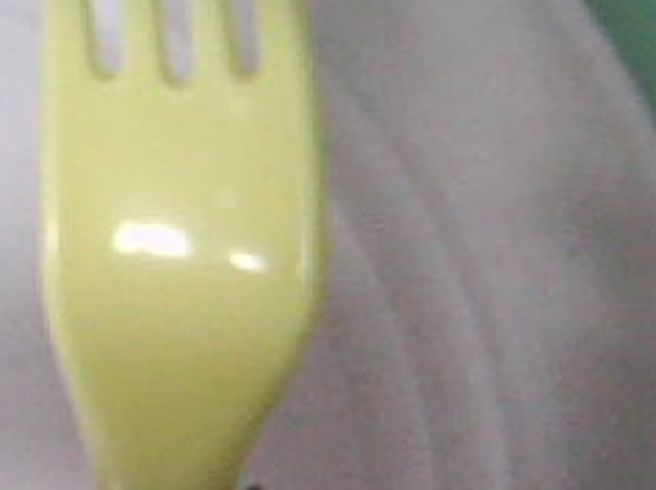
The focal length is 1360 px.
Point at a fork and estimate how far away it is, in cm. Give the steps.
Location: (181, 178)
Endpoints: (62, 368), (294, 368)
Span in the image = 294 - 62 = 232 px
Physical span ~ 1.9 cm
Distance = focal length * physical span / span in the image = 1360 * 1.9 / 232 = 11.1 cm
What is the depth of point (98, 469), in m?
0.111
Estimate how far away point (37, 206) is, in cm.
17.0
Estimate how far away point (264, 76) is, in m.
0.115
